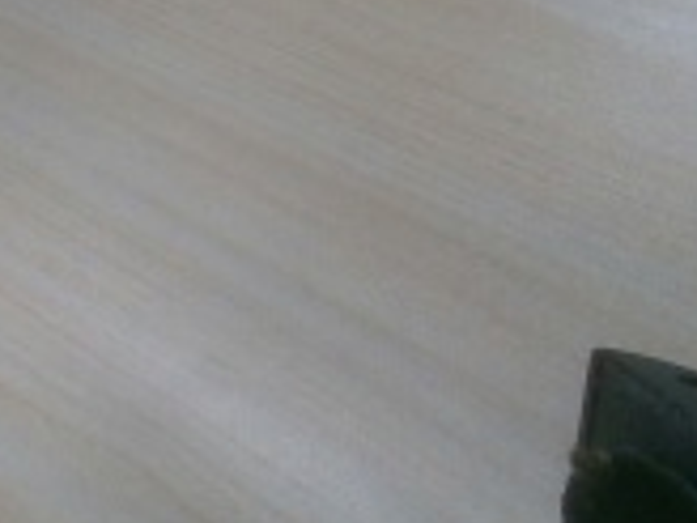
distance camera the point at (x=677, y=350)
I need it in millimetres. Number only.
151
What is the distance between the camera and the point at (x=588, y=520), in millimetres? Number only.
99
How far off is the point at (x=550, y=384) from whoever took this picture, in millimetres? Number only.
147
